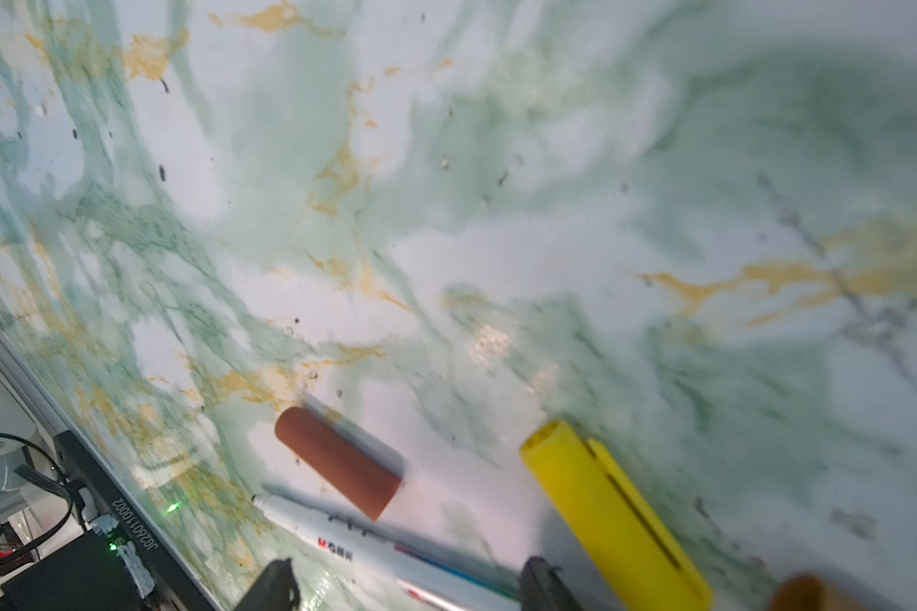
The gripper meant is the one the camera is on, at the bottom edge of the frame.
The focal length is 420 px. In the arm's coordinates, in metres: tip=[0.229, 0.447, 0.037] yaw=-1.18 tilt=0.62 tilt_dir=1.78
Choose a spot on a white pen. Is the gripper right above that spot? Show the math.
White pen: pixel (434, 583)
Going straight down, the gripper lands at: (449, 517)
Gap right in the picture ~ 0.000 m
Gap up in the picture ~ -0.015 m
Picture right, in the arm's axes = (cos(yaw), sin(yaw)) = (cos(-1.18), sin(-1.18)) = (0.381, -0.925)
Picture up, in the arm's axes = (-sin(yaw), cos(yaw)) = (0.925, 0.381)
Move = gap right * picture right + gap up * picture up = 0.000 * (0.381, -0.925) + (-0.015) * (0.925, 0.381) = (-0.014, -0.006) m
New position = tip + move = (0.229, 0.447) + (-0.014, -0.006) = (0.215, 0.441) m
Length of the move = sqrt((-0.014)**2 + (-0.006)**2) = 0.015 m
Lined up (within 0.02 m)? 0.015 < 0.02, so yes
